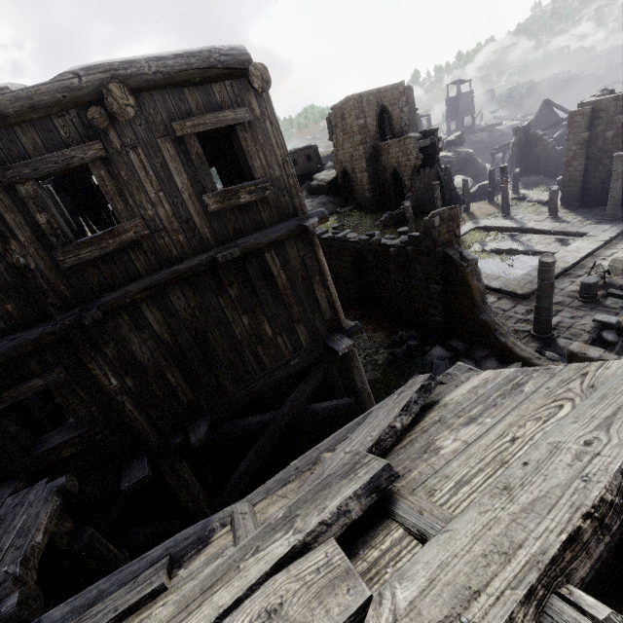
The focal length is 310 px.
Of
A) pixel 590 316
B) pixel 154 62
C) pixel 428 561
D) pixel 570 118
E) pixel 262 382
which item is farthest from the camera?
pixel 570 118

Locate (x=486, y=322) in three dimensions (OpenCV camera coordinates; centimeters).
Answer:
(604, 39, 1077)

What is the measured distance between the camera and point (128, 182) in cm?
484

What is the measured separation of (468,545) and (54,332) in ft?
18.8

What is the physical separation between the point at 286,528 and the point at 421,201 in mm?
31275

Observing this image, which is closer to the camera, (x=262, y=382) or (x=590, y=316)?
(x=262, y=382)

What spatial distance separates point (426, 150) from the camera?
28.9m

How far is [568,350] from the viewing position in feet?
27.1

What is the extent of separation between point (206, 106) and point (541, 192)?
112 ft

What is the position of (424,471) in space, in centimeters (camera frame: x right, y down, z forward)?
(74, 104, 203)

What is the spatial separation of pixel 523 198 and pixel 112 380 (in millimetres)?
34179

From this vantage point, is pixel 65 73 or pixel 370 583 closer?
pixel 370 583

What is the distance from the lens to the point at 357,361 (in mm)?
7973

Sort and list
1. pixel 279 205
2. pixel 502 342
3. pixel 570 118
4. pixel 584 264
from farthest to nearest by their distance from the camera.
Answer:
pixel 570 118
pixel 584 264
pixel 502 342
pixel 279 205

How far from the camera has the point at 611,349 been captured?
7945mm

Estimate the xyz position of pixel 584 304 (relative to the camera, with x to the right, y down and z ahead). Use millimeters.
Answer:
(11806, -316, 13469)

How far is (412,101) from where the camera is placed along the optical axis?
139 feet

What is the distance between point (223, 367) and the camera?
6.25 m

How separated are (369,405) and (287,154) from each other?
252 inches

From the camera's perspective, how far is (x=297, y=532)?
1.68 m

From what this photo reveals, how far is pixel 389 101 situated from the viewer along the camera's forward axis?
1172 inches

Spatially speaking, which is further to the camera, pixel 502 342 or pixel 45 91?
pixel 502 342

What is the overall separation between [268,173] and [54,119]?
3.12 metres
